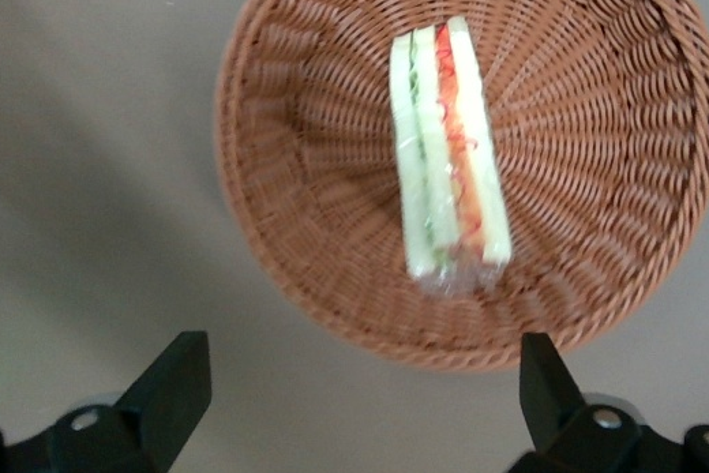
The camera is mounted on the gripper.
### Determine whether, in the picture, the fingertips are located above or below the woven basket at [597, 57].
Below

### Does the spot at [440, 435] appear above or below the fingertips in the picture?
Below

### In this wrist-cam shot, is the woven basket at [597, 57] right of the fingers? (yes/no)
Yes

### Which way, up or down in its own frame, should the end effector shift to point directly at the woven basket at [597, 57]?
Up

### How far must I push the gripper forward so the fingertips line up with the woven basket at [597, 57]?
Approximately 182 mm

